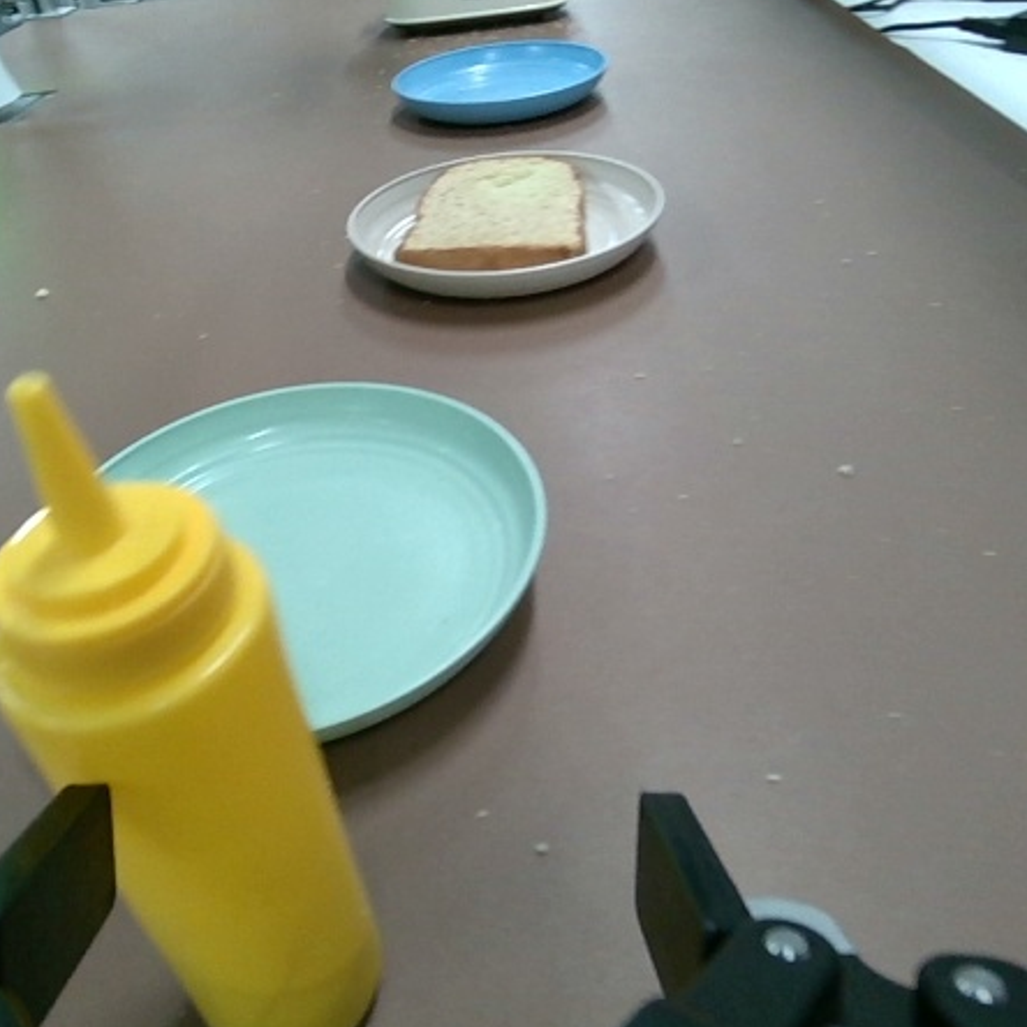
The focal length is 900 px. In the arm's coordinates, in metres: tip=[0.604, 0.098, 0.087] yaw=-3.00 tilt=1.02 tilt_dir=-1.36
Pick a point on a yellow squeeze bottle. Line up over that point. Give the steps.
Yellow squeeze bottle: pixel (174, 736)
Spot straight below the gripper: (445, 1017)
Gap right in the picture ≈ -0.026 m
Gap up in the picture ≈ -0.009 m (as if seen from straight overhead; perspective puts the point's pixel above the landing spot)
Picture right, in the arm's axes = (cos(yaw), sin(yaw)) = (cos(-3.00), sin(-3.00)) = (-0.990, -0.141)
Picture up, in the arm's axes = (-sin(yaw), cos(yaw)) = (0.141, -0.990)
Move = gap right × picture right + gap up × picture up = -0.026 × (-0.990, -0.141) + (-0.009) × (0.141, -0.990) = (0.024, 0.013) m
Target = tip + move = (0.604, 0.098) + (0.024, 0.013) = (0.628, 0.111) m
Distance to move = √(0.024² + 0.013²) = 0.027 m
Lined up already (within 0.02 m)? 0.027 ≥ 0.02, so no
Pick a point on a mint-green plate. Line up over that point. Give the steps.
Mint-green plate: pixel (348, 528)
Spot straight below the gripper: (445, 1017)
Gap right in the picture ≈ -0.036 m
Gap up in the picture ≈ 0.184 m
Picture right, in the arm's axes = (cos(yaw), sin(yaw)) = (cos(-3.00), sin(-3.00)) = (-0.990, -0.141)
Picture up, in the arm's axes = (-sin(yaw), cos(yaw)) = (0.141, -0.990)
Move = gap right × picture right + gap up × picture up = -0.036 × (-0.990, -0.141) + 0.184 × (0.141, -0.990) = (0.062, -0.177) m
Target = tip + move = (0.604, 0.098) + (0.062, -0.177) = (0.666, -0.079) m
Distance to move = √(0.062² + (-0.177)²) = 0.188 m
Lined up already (within 0.02 m)? 0.188 ≥ 0.02, so no
